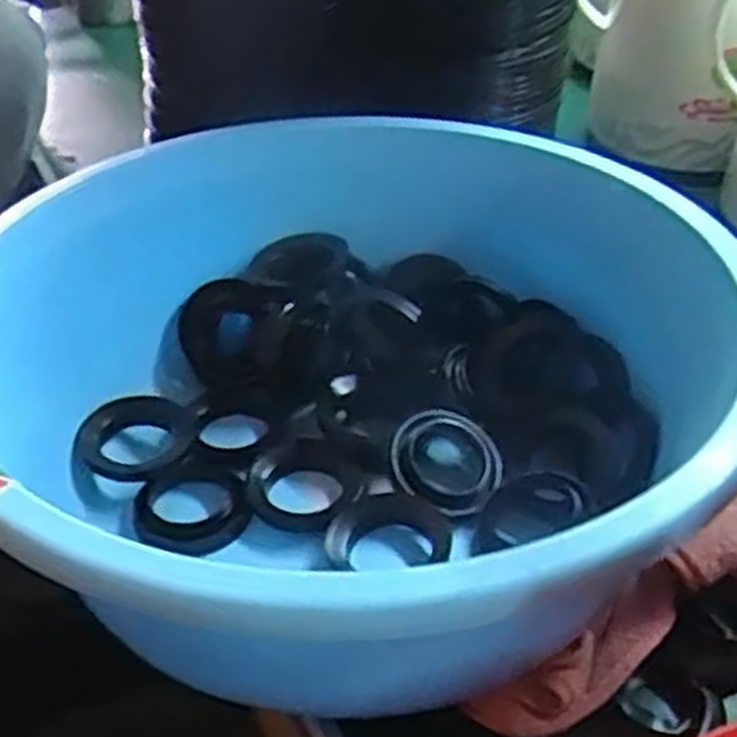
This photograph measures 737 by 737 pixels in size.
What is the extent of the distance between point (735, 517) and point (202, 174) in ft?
1.129

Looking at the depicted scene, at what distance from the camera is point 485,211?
1.827ft

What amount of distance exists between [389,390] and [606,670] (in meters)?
0.191

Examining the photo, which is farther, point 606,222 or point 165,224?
point 165,224

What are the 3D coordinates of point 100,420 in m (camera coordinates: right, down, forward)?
(-0.143, 0.028, 0.506)

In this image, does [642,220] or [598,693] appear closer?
[598,693]

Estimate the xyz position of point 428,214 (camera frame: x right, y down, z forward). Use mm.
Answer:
(36, -92, 570)

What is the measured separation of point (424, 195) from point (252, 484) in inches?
7.93

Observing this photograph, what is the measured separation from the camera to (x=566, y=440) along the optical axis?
0.499 meters

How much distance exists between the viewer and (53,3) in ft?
3.734

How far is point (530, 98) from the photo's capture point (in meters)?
0.604

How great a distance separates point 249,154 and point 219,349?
117 mm

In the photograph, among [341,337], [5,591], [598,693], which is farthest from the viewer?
[5,591]

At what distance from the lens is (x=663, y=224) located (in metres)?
0.477

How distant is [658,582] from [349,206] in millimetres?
282

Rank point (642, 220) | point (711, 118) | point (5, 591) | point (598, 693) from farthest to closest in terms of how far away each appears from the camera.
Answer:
point (711, 118), point (5, 591), point (642, 220), point (598, 693)

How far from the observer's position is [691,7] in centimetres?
70.5

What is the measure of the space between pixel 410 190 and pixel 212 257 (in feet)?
0.413

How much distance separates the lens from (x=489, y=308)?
551mm

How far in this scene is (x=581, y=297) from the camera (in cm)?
53.4

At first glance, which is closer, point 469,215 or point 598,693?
point 598,693

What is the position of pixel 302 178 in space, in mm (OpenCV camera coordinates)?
(-39, -114, 571)

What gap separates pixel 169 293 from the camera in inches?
22.60
